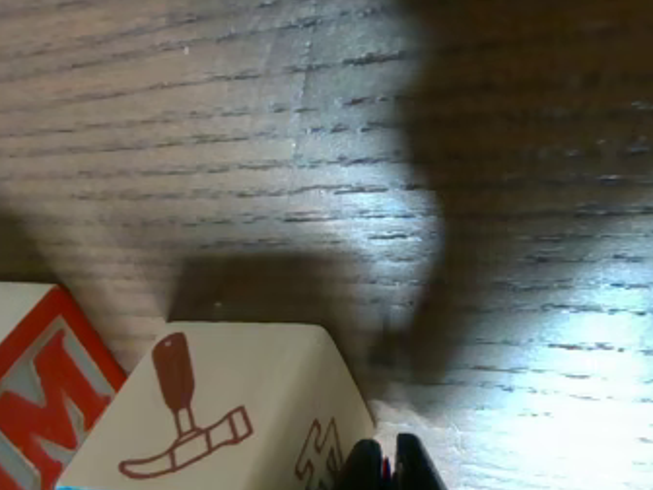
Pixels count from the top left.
farther from camera: the spot at x=74, y=428 or the spot at x=407, y=32?
The spot at x=74, y=428
farther from camera: the spot at x=117, y=170 or the spot at x=68, y=308?
The spot at x=68, y=308
Depth of the spot at x=385, y=419 from the viewer? Roughly is fine.
103mm
